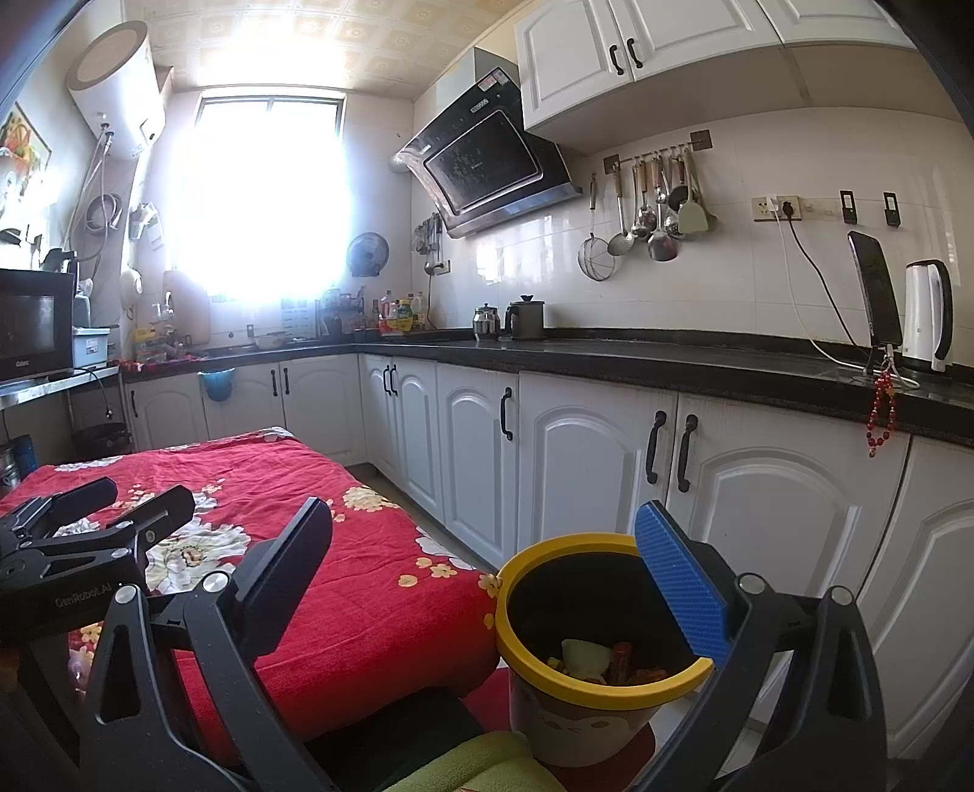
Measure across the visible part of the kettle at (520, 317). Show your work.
True size ≈ 15.3 cm
Edge pixels: (505, 317), (543, 317)
Size in the image = 543 - 505 = 38 px
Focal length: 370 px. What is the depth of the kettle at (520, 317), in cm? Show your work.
Distance from the camera = focal length · true size / size in the image = 370 · 15.3 / 38 = 149.0 cm
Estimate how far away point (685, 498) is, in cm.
53.8
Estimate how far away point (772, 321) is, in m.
0.79
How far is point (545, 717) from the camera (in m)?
0.28
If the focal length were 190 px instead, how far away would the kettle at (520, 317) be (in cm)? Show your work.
Distance from the camera = focal length · true size / size in the image = 190 · 15.3 / 38 = 76.5 cm
